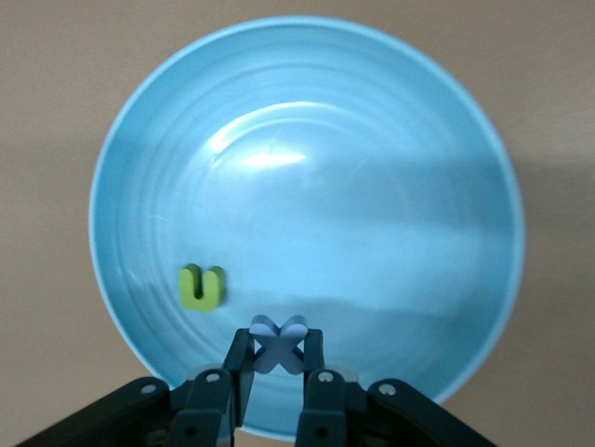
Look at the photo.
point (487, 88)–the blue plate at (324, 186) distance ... 0.086 m
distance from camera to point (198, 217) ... 0.192 m
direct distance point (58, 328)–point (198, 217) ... 0.125 m
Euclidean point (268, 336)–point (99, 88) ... 0.157 m
